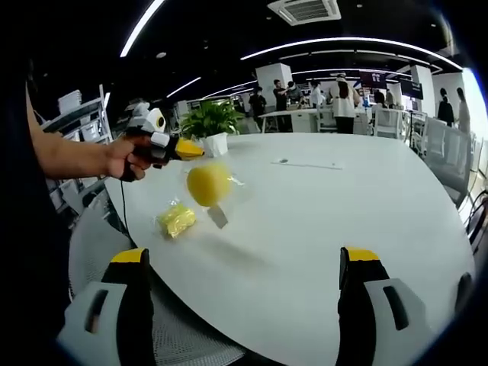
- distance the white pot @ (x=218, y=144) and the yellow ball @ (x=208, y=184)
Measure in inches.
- The white pot @ (x=218, y=144) and the yellow ball @ (x=208, y=184) sit about 27.2 inches from each other.
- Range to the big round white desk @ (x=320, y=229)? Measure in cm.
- The depth of the big round white desk @ (x=320, y=229) is 29.4 centimeters.
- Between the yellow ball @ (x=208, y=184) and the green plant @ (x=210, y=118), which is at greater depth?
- Of the yellow ball @ (x=208, y=184) and the green plant @ (x=210, y=118), the camera is farther from the green plant.
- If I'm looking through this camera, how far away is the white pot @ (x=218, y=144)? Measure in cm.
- The white pot @ (x=218, y=144) lies at roughly 90.7 centimeters from the camera.
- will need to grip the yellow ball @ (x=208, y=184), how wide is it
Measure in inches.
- The true width of the yellow ball @ (x=208, y=184) is 3.1 inches.
